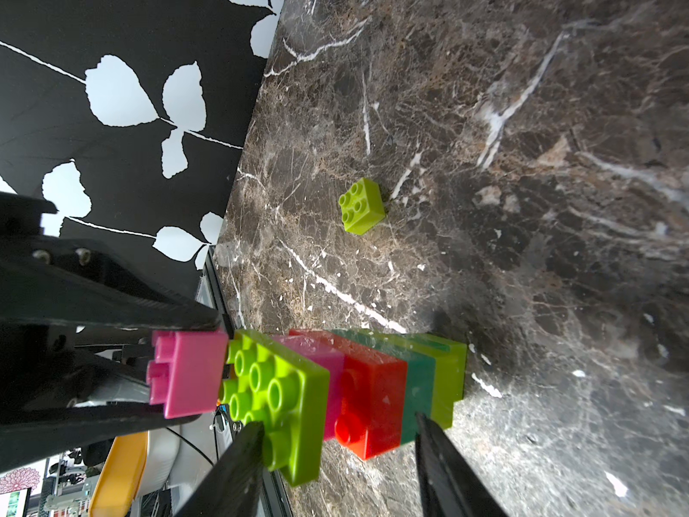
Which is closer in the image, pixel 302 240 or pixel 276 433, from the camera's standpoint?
pixel 276 433

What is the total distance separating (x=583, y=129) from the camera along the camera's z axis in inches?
5.75

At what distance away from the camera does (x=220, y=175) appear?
608 mm

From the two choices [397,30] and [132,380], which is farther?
[397,30]

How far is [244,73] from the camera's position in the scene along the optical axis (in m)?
0.545

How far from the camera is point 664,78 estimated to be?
0.416 ft

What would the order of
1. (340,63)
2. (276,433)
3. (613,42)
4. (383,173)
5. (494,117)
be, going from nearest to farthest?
1. (276,433)
2. (613,42)
3. (494,117)
4. (383,173)
5. (340,63)

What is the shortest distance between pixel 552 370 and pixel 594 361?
17 mm

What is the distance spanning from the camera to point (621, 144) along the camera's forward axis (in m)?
0.134

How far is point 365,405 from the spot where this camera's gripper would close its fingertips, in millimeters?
18

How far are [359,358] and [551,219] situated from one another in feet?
0.392

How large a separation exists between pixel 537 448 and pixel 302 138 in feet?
1.173

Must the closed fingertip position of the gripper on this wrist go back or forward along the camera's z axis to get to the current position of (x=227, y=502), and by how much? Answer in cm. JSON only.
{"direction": "back", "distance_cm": 3.0}

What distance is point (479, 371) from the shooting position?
0.167 meters

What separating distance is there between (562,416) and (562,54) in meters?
0.171

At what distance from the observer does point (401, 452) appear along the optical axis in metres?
0.200

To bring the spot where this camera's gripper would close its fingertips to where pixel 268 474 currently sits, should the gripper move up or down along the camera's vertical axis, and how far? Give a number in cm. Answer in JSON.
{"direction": "down", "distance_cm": 18.5}

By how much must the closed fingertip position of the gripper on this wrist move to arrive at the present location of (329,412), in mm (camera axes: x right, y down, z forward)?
(-4, 2, 16)

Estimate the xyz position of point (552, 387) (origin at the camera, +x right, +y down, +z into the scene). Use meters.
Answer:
(0.100, 0.058, 0.141)

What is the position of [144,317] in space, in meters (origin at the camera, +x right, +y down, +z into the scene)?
(-0.076, 0.021, 0.107)

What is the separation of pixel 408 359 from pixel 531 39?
0.595ft

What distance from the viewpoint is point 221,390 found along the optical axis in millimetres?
118

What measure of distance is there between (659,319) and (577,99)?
0.337ft

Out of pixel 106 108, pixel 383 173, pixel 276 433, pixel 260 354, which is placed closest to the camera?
pixel 276 433

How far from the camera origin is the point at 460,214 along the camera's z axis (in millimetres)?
190

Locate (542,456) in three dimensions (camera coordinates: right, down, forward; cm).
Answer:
(9.5, 8.9, 13.9)
